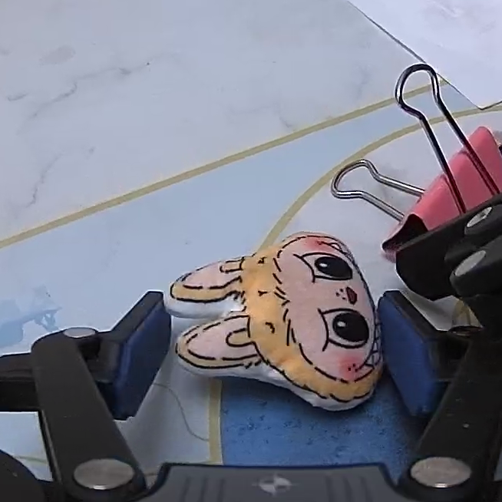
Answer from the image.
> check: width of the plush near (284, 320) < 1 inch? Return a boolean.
False
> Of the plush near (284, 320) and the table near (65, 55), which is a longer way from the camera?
table
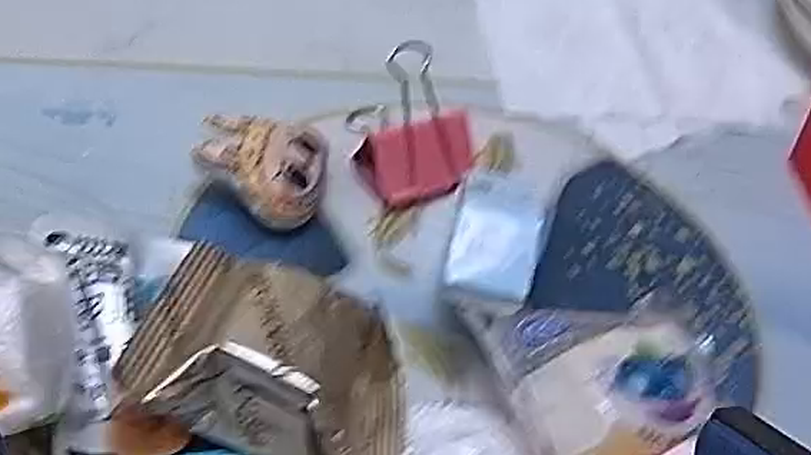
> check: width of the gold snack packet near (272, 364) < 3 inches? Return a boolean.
True
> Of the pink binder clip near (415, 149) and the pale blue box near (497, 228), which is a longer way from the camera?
pink binder clip
